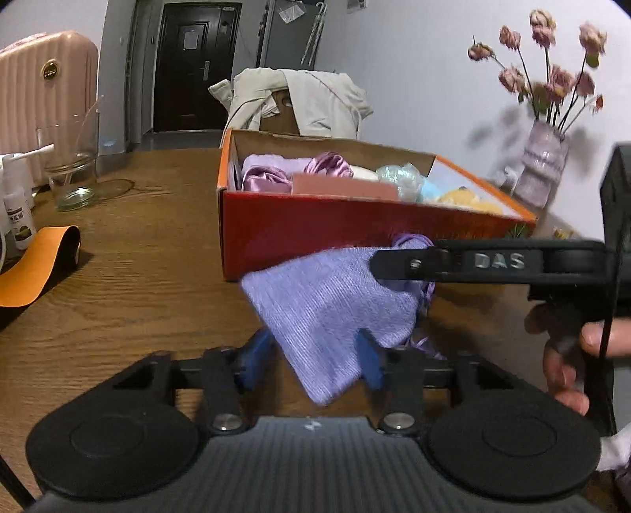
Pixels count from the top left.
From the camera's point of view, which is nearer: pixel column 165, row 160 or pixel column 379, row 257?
pixel column 379, row 257

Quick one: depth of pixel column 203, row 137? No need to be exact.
3.6 m

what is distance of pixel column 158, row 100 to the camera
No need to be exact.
3.5 m

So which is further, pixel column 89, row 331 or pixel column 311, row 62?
pixel column 311, row 62

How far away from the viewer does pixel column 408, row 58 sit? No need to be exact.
1.2 m

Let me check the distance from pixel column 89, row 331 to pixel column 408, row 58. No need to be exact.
1.7 m

